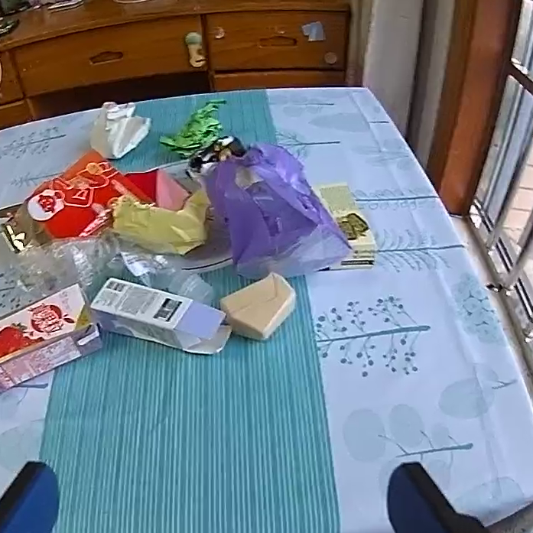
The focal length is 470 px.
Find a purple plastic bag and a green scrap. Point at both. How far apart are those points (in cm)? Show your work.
Purple plastic bag: at (282, 231), depth ≈ 38.2 cm
Green scrap: at (202, 131), depth ≈ 54.4 cm
Gap across the image ≈ 18.5 cm
Depth gap = 54.4 - 38.2 = 16.2 cm
Distance = √(gap across the image² + depth gap²) = √(18.5² + 16.2²) = 24.6 cm
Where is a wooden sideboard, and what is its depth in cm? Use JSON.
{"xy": [269, 34], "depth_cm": 91.9}
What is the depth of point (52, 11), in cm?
105.0
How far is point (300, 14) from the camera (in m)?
0.87
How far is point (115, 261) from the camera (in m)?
0.43
